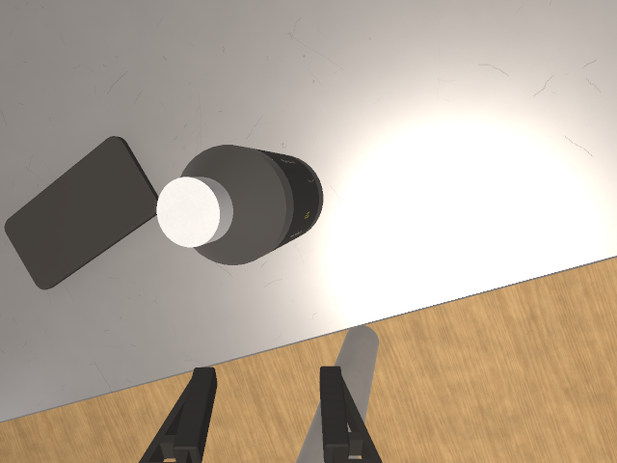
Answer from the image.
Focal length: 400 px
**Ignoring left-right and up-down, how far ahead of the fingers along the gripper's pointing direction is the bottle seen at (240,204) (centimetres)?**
7.0 cm ahead.

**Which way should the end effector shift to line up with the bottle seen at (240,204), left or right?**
My answer: left.

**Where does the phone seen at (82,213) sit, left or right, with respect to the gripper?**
The answer is left.

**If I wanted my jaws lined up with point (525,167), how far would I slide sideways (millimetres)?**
Estimate: 156 mm to the right.

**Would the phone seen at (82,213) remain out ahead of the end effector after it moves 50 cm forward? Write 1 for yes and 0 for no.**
0

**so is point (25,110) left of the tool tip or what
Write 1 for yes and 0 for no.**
1

